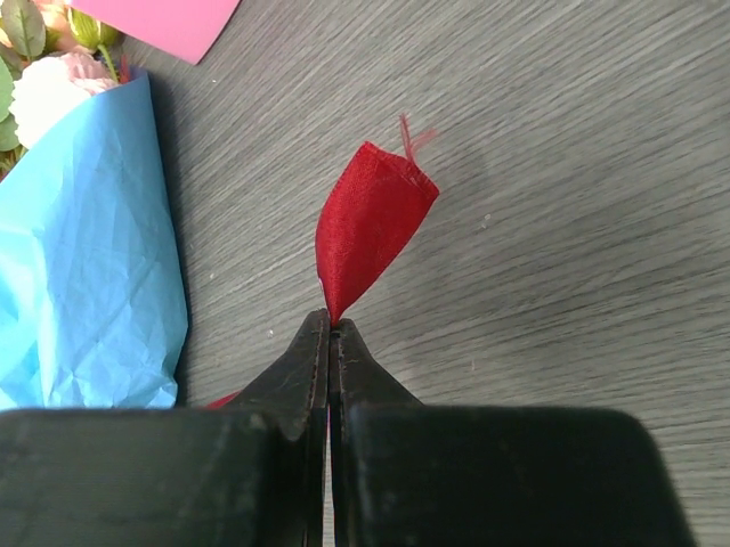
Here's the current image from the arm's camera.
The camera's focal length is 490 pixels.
Prompt: distance from camera to the spot at pixel (268, 301)?
Response: 9.1 in

Prompt: Measure the spot at pixel (90, 45) to the spot at pixel (617, 331), straight line.
Response: 13.1 in

Prompt: Checking: how far is the spot at pixel (680, 463) from my camera right now?
Response: 5.2 in

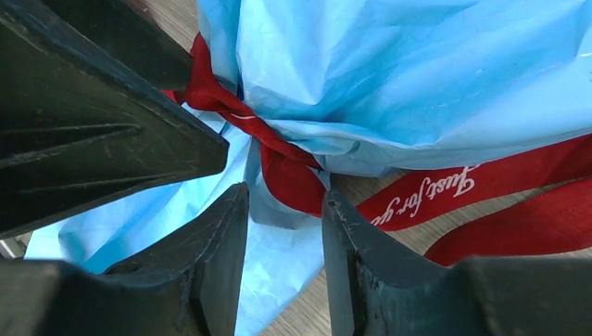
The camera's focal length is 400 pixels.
Prompt: distance from camera to the spot at pixel (118, 3)?
Response: 6.0 in

Prompt: Measure the spot at pixel (304, 93) to the spot at pixel (441, 293), straight line.
Response: 4.2 in

Prompt: Checking: how far is the spot at pixel (365, 63) from my camera right now?
Response: 5.2 in

